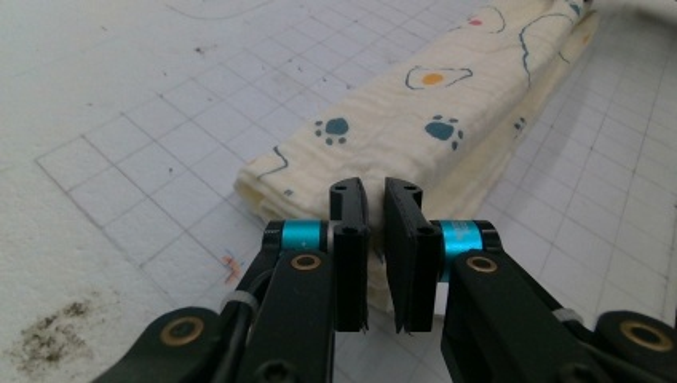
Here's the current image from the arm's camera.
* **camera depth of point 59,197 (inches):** 5.3
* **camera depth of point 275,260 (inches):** 3.1
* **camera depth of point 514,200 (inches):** 6.5
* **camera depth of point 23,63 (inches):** 6.9
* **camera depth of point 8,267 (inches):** 4.6
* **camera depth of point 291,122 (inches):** 6.9
